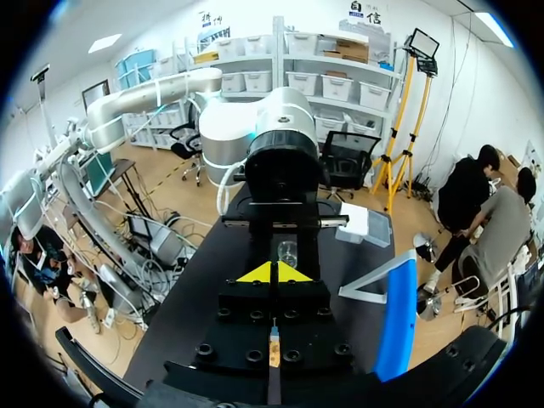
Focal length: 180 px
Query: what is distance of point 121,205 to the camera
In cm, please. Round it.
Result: The range from the camera to point 121,205 is 183 centimetres.
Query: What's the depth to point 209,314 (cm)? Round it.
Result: Point 209,314 has a depth from the camera of 42 centimetres.
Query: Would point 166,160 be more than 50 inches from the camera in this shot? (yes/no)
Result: yes
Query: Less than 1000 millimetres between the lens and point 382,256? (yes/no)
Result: yes
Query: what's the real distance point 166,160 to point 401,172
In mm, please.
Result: The distance separating point 166,160 and point 401,172 is roughly 3397 millimetres.
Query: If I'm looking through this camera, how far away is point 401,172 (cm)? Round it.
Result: The z-distance from the camera to point 401,172 is 160 centimetres.
